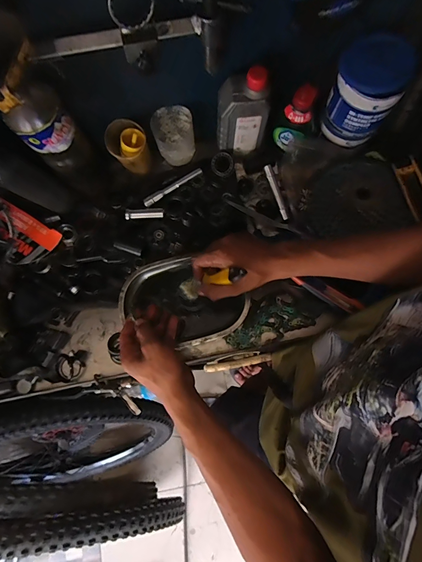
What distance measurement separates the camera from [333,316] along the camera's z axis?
55.3cm

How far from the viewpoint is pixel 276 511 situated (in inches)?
13.86

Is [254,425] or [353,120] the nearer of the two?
[353,120]

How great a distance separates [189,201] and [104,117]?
0.202m

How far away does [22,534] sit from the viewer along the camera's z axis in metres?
0.648

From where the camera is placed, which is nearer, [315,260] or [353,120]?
[315,260]

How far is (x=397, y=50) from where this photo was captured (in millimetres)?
460

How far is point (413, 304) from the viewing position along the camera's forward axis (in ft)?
1.007

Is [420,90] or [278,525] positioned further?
[420,90]

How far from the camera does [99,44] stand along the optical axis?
0.400 metres

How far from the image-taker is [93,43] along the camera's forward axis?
0.400 m

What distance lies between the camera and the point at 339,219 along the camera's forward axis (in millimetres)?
557

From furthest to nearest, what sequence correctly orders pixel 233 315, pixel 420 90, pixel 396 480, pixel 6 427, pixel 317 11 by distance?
pixel 6 427, pixel 233 315, pixel 420 90, pixel 317 11, pixel 396 480

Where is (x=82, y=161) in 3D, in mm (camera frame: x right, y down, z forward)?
(-213, -197, 531)

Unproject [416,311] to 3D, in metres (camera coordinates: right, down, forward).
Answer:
(0.192, 0.028, 0.300)

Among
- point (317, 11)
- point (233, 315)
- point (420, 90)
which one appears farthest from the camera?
point (233, 315)

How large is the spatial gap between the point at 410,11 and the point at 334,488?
1.864ft

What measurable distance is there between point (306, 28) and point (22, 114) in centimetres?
39.9

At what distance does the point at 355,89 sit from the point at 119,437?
1313 mm

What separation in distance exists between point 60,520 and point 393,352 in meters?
0.766

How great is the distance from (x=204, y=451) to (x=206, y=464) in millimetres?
13

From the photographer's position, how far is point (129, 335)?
0.477 metres

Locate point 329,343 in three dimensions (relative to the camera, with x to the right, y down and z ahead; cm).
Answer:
(16.3, 8.6, 44.2)
